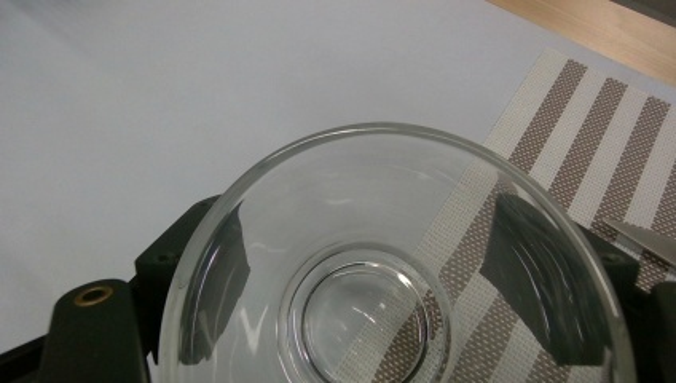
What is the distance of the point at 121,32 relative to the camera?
202 millimetres

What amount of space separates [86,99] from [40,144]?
0.102ft

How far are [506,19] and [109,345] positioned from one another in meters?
0.25

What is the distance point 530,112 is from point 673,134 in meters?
0.07

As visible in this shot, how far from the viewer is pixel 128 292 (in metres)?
0.06

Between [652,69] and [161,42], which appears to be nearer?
[161,42]

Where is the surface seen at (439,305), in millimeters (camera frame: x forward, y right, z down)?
(126, 37, 42)

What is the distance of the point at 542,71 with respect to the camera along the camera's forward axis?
0.638 feet

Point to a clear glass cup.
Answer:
[389,264]

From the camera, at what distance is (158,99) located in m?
0.18

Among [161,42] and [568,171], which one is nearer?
[568,171]

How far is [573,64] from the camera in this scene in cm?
19.7

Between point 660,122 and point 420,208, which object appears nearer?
point 420,208

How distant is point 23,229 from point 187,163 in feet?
0.24

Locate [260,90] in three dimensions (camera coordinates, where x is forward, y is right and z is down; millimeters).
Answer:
(186, -41, -54)

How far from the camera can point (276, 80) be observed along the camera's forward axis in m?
0.19

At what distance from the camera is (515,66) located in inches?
7.71

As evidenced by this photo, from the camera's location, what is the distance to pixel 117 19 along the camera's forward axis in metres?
0.21
